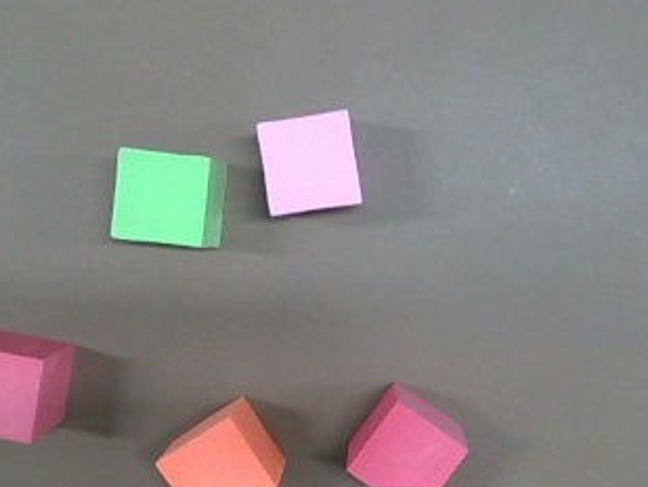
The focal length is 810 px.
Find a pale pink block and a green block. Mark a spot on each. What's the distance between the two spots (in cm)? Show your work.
Pale pink block: at (309, 156), depth: about 51.1 cm
Green block: at (168, 194), depth: about 51.5 cm
Offset in the image plane: about 9.2 cm
Depth offset = 51.5 - 51.1 = 0.4 cm
Straight-line distance = sqrt(offset in the image plane^2 + depth offset^2) = sqrt(9.2^2 + 0.4^2) = 9.2 cm
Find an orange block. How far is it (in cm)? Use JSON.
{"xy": [225, 464], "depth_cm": 54.1}
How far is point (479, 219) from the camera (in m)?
0.580
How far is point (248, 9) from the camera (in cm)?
56.7
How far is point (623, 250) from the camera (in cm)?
58.0
